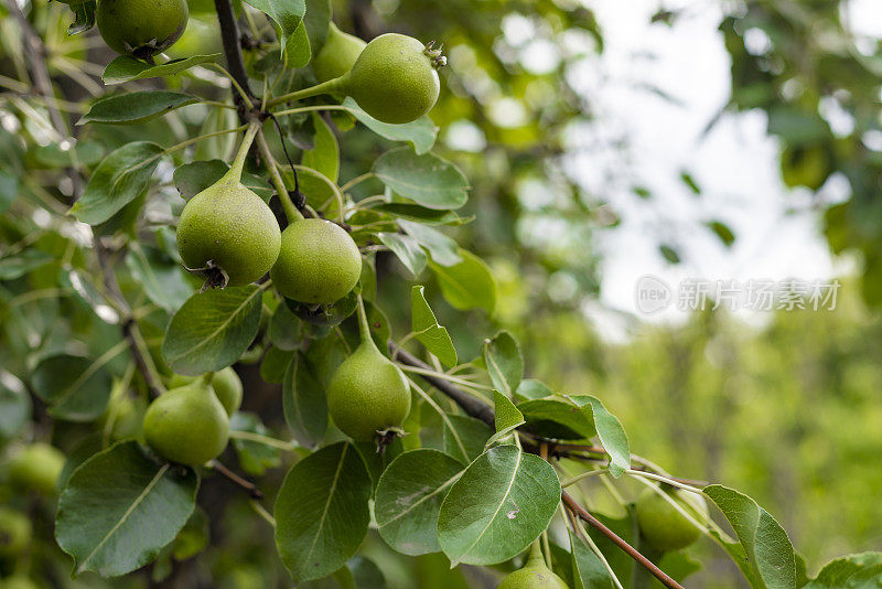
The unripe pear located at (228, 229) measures 3.4 cm across.
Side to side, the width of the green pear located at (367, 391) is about 3.0 cm.
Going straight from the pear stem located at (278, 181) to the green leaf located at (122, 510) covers 14.7 cm.
